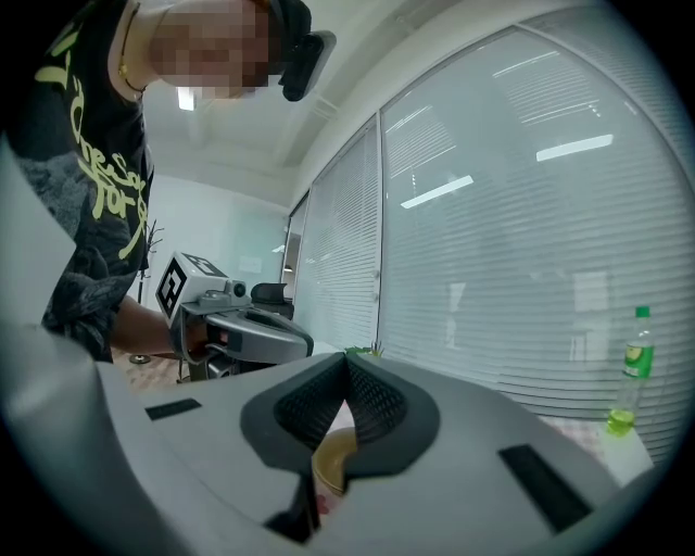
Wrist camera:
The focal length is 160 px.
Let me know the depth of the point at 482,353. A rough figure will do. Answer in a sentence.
From the look of it, the point at 482,353 is 0.3 m from the camera.
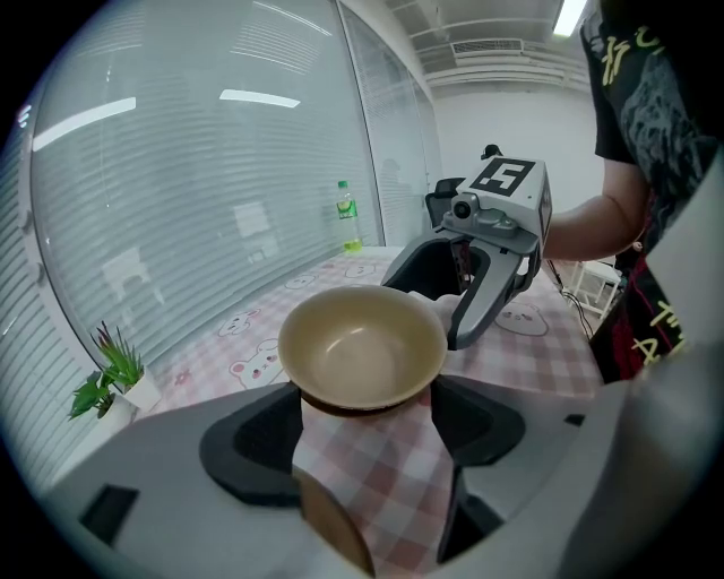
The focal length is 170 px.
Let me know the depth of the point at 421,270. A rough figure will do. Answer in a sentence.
From the look of it, the point at 421,270 is 0.2 m from the camera.
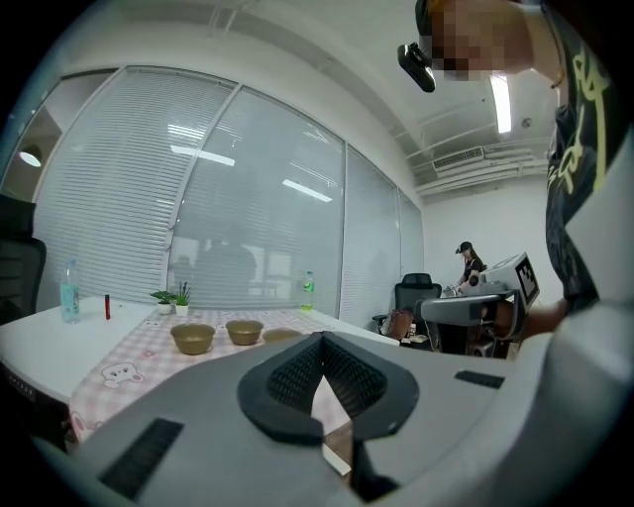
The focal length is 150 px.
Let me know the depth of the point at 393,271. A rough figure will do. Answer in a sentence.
From the look of it, the point at 393,271 is 1.7 m from the camera.
